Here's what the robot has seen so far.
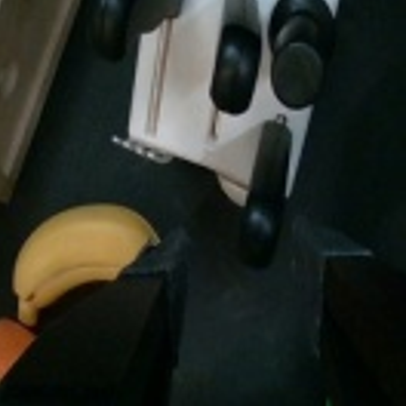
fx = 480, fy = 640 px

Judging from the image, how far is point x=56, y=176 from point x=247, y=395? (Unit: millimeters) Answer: Around 154 mm
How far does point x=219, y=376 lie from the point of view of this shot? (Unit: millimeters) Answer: Around 282 mm
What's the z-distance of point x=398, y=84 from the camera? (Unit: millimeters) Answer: Around 288 mm
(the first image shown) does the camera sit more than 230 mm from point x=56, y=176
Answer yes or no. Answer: Yes
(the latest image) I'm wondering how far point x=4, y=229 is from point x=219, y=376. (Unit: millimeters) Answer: Around 150 mm
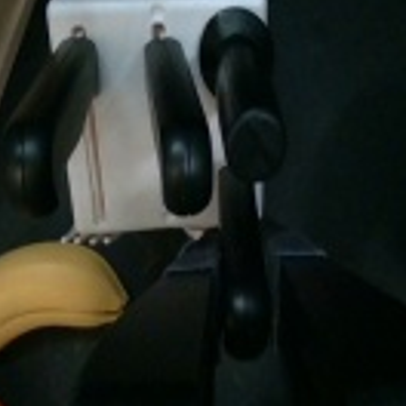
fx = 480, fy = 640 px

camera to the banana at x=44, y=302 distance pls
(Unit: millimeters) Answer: Around 243 mm
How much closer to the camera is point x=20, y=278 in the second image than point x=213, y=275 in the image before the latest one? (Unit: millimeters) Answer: 47 mm
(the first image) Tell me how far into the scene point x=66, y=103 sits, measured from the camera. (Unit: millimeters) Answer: Around 311 mm
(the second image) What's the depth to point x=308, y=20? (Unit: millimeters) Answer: Around 277 mm
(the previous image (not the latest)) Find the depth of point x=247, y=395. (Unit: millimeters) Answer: Around 279 mm
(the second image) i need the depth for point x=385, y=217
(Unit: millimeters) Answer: Around 265 mm
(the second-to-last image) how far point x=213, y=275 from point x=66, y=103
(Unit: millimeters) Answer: Around 126 mm
